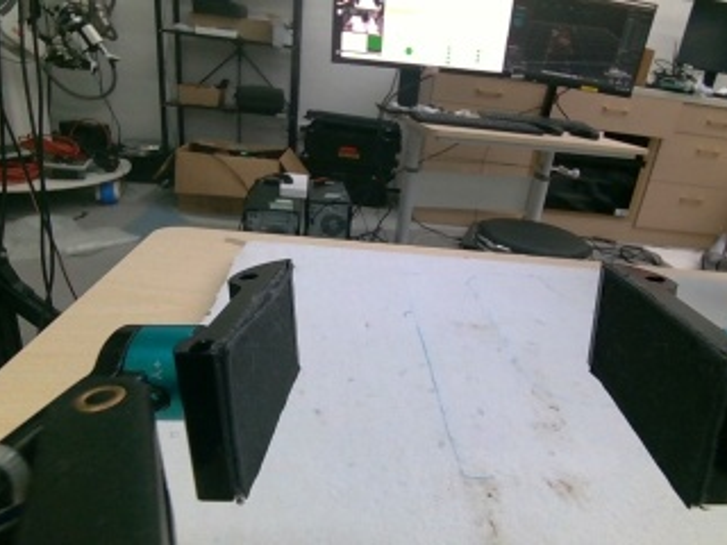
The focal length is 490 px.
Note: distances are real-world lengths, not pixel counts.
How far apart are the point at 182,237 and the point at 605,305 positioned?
1.466 ft

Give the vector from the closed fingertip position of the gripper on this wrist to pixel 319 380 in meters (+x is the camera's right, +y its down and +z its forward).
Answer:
(-0.041, 0.051, 0.155)

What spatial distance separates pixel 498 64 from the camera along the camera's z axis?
1.710 meters

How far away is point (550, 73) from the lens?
70.36 inches

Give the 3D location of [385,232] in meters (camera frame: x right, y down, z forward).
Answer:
(0.110, -0.195, 2.425)

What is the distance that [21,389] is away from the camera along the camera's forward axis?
26.9 centimetres

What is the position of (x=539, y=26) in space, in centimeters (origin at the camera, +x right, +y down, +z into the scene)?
(63.8, -89.3, 173.7)

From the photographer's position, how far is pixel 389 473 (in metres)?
0.210

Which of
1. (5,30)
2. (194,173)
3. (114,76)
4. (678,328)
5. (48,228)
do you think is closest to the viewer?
(678,328)

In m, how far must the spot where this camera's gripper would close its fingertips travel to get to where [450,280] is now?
0.297

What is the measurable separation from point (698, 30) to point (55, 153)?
3382 millimetres

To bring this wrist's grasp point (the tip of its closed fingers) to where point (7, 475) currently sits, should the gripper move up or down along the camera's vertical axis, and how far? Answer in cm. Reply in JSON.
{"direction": "down", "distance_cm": 1.7}

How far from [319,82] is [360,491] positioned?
3.049m

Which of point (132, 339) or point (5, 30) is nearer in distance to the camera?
point (132, 339)

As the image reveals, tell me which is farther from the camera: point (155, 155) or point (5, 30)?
point (155, 155)

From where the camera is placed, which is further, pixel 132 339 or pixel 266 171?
pixel 266 171

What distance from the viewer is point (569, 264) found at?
0.463 metres

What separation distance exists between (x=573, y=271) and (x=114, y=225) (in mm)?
2288

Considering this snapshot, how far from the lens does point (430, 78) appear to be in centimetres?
241.8

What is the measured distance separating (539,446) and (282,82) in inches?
121.60

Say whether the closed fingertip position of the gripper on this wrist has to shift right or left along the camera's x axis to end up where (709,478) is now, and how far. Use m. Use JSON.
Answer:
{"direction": "right", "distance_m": 0.036}

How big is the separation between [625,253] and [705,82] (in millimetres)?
1155

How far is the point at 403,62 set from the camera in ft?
5.364

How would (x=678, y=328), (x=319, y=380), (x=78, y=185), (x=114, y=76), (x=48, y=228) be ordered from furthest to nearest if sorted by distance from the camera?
(x=114, y=76) > (x=78, y=185) > (x=48, y=228) > (x=319, y=380) > (x=678, y=328)

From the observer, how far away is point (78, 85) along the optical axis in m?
2.836

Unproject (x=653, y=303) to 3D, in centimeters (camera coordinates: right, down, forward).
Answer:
(5.2, 0.6, 8.5)

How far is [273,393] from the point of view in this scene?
3.73 inches
